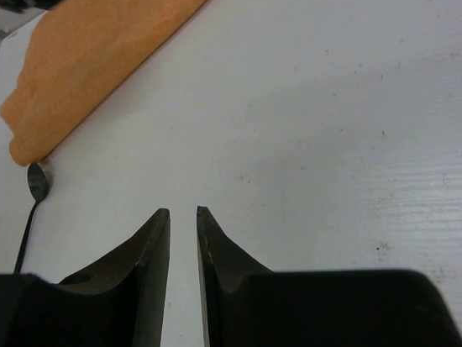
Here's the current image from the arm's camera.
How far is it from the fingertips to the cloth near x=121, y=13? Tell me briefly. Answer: approx 15.2 inches
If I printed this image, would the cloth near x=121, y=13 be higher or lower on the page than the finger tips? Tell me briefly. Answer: The cloth near x=121, y=13 is higher in the image.
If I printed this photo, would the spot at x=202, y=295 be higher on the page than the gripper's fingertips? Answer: No.
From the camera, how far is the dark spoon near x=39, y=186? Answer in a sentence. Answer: It's roughly 17.2 inches from the lens.
